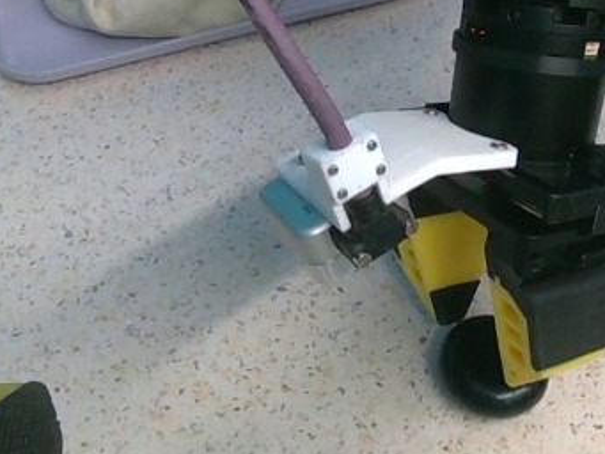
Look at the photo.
Operator: Which one's nearer, the spot at (169,185) or the spot at (488,203)?
Robot: spot at (488,203)
Operator: When you look at this picture and think about how far things are from the camera, which would you say is nearer, the spot at (62,165) or the spot at (444,164)?
Robot: spot at (444,164)
Operator: does the spot at (566,211) sit further than 27 centimeters away from the lens
Robot: no
Operator: What's the distance from my viewpoint to the spot at (70,185)? Answer in centimeters. Roughly is fine. Leave out the unit.
Robot: 40
